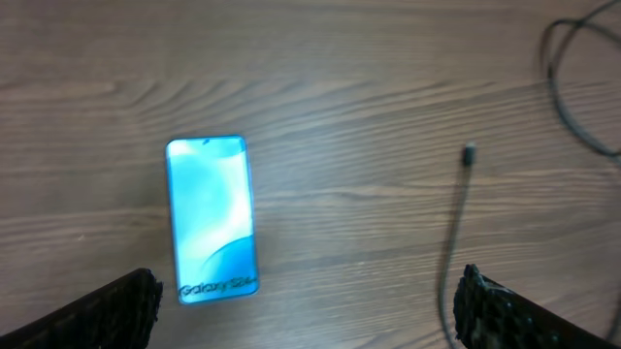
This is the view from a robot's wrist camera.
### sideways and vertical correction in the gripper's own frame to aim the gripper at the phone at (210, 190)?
3.8 inches to the left and 3.0 inches down

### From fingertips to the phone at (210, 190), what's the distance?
9.1 inches

